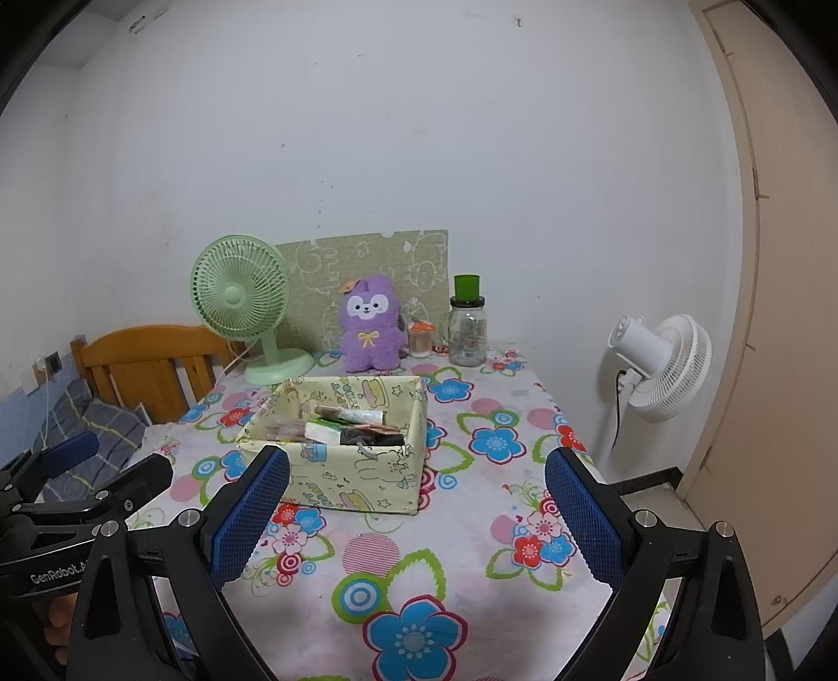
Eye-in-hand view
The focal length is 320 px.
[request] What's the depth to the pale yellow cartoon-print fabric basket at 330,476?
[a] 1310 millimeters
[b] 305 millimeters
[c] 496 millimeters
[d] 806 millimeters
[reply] b
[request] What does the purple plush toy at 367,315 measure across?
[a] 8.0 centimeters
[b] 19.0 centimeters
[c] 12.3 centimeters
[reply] c
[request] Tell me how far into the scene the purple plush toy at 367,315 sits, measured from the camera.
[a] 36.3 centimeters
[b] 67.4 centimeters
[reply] b
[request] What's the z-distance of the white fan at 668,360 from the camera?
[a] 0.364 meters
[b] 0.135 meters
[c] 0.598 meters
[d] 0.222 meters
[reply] c
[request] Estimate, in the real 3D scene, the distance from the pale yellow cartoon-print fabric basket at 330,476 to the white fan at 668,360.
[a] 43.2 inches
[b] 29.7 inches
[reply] b
